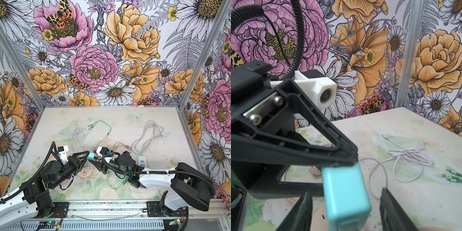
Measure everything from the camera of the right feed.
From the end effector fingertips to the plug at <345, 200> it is 1.6 centimeters.
